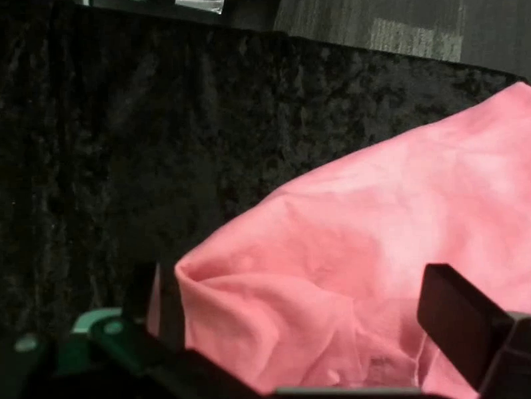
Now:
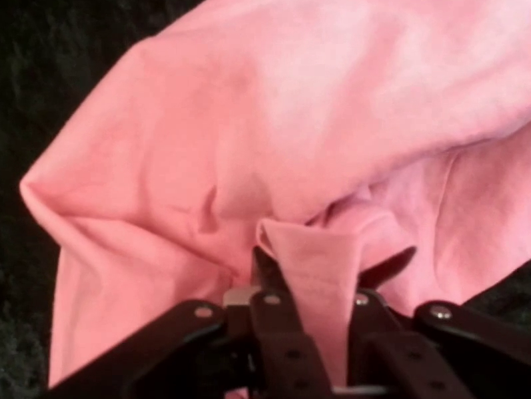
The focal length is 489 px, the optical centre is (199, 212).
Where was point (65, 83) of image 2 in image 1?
[195, 207]
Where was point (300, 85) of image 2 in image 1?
[391, 261]
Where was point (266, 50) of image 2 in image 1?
[370, 231]
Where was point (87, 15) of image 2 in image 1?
[218, 159]
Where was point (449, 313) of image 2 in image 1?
on the gripper
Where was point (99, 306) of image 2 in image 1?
hidden
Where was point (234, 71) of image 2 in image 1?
[346, 241]
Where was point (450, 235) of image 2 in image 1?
hidden
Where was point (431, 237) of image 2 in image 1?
hidden
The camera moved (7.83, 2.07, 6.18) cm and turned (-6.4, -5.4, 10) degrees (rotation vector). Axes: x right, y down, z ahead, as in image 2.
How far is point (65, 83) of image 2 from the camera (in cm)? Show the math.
Same point in image 1: (195, 207)
Lens distortion: small
Corrected for the turn = (195, 207) rotated by (6.4, 5.4, -10) degrees = (236, 149)
Parallax in x = 236 − 65 = 171 px
Pixels from centre = 236 − 199 = 37 px
Depth = (focal length × move right − pixels from centre × move ahead) / parallax = (489 × 7.83 − 37 × 6.18) / 171 = (3828.87 − 228.66) / 171 = 3600.21 / 171 = 21.1 cm
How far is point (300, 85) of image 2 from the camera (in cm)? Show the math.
Same point in image 1: (391, 261)
Lens distortion: small
Corrected for the turn = (391, 261) rotated by (6.4, 5.4, -10) degrees = (447, 168)
Parallax in x = 447 − 300 = 147 px
Pixels from centre = 447 − 199 = 248 px
Depth = (focal length × move right − pixels from centre × move ahead) / parallax = (489 × 7.83 − 248 × 6.18) / 147 = (3828.87 − 1532.64) / 147 = 2296.23 / 147 = 15.6 cm
